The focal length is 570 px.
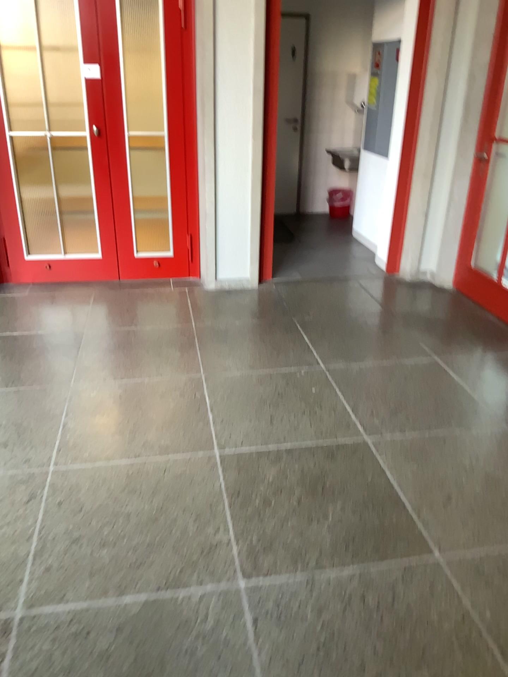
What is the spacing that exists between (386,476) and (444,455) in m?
0.32

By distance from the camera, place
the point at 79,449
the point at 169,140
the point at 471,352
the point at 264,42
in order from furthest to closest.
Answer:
the point at 169,140 > the point at 264,42 > the point at 471,352 > the point at 79,449

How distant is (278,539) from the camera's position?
198 centimetres

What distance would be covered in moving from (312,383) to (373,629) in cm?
146

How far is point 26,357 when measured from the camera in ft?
10.4

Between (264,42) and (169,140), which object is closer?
(264,42)

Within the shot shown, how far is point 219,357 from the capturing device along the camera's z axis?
10.6ft

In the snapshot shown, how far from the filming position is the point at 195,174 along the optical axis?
13.6 feet

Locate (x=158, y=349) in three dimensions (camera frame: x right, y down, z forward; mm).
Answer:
(-563, 73, 3303)

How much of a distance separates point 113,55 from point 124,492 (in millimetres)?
2933

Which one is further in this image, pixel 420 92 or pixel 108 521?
pixel 420 92

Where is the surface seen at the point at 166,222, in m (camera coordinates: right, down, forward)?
(-0.70, -0.90, 4.46)

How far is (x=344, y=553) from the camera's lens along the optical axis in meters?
1.93

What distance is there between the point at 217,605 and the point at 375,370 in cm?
174

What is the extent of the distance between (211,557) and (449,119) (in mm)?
3446

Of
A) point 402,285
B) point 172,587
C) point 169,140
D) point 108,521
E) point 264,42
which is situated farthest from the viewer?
point 402,285

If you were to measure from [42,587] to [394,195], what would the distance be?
12.2ft

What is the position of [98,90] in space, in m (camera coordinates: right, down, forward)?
(-1.06, -1.66, 3.81)

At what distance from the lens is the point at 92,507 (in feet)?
6.90

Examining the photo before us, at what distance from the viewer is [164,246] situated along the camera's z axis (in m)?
4.80

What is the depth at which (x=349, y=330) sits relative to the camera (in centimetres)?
363

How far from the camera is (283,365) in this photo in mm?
3172

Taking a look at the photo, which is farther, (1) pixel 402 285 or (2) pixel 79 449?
(1) pixel 402 285
